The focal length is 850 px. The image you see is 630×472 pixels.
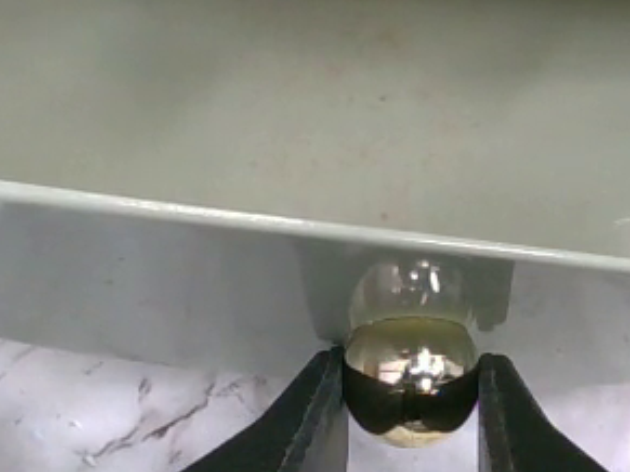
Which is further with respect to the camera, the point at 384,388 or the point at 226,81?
the point at 226,81

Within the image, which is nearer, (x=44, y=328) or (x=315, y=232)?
(x=315, y=232)

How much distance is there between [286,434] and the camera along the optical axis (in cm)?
10.6

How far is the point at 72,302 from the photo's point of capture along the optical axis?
0.145m

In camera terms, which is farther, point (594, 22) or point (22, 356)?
point (594, 22)

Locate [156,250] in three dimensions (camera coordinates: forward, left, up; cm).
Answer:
(12.2, 2.1, -0.2)

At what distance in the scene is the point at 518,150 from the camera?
206 mm

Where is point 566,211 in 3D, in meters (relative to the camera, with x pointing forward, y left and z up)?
(0.200, -0.061, 0.006)

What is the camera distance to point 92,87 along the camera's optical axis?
18.8cm

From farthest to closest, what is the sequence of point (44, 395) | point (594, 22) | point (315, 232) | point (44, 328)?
point (594, 22) > point (44, 395) > point (44, 328) > point (315, 232)

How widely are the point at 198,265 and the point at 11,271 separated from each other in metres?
0.028

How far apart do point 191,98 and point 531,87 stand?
8.3 cm

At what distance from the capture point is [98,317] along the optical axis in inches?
5.98

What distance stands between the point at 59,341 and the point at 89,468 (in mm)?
32

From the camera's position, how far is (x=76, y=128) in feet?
0.608

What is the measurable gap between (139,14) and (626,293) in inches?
4.89

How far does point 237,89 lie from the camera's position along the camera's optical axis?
199 millimetres

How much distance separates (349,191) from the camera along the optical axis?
0.198 meters

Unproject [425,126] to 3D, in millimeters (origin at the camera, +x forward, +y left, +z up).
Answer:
(206, -27, 26)

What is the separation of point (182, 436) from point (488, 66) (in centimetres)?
11.4

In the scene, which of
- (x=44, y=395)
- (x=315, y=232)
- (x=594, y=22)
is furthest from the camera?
(x=594, y=22)

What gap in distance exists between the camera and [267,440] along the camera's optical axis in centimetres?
10.4

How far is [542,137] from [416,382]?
9.9 cm
